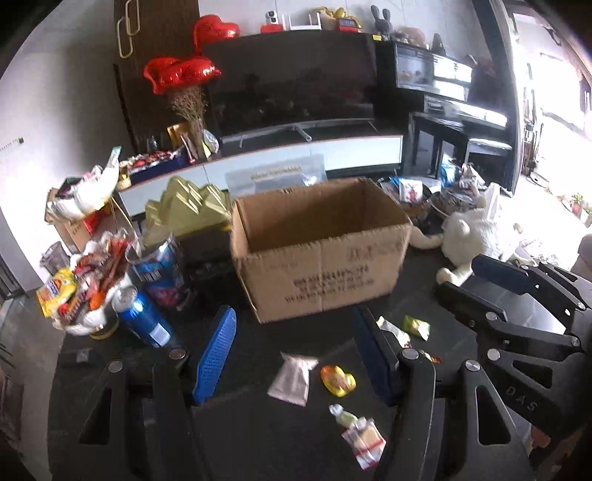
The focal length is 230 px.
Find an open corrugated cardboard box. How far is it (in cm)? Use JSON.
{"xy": [326, 274], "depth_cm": 29.8}
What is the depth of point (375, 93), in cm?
132.7
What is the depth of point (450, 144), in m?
1.382
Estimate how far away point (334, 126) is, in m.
1.498
